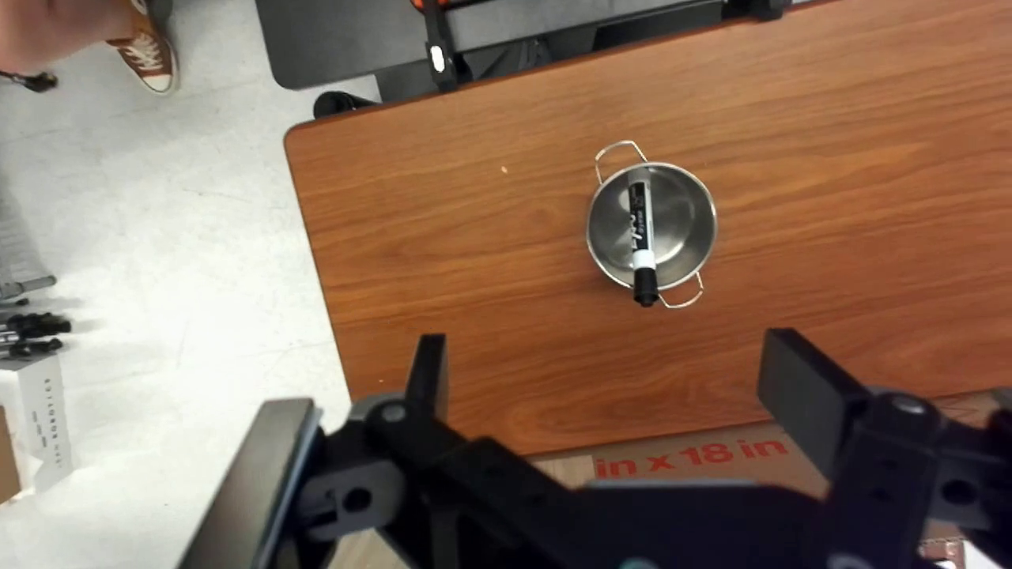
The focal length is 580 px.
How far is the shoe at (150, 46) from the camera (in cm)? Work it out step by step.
True size ≈ 9.8 cm
Edge pixels: (123, 61), (165, 38)
Apparent size = √((165 - 123)² + (61 - 38)²) = 48 px
Distance = focal length · true size / apparent size = 580 · 9.8 / 48 = 118.4 cm
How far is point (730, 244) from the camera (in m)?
0.488
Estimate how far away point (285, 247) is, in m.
1.333
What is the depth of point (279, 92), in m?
1.267
